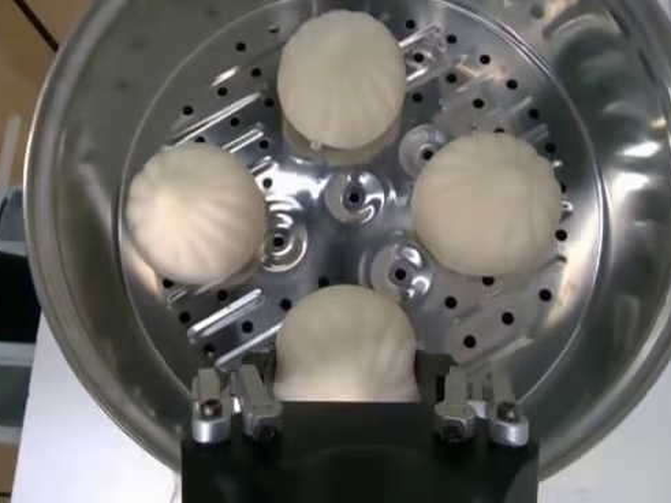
### Tell me whether the point at (567,417) is closer to the camera than the point at (457,233). Reply YES or NO.
YES

### What's the z-distance of the point at (399,338) from the camera?
Roughly 8.9 inches

### does the camera sit more than 110 inches from the point at (12,49)
Reply YES or NO.
NO

### At what distance from the camera does the point at (88,112) appear?
Roughly 9.1 inches

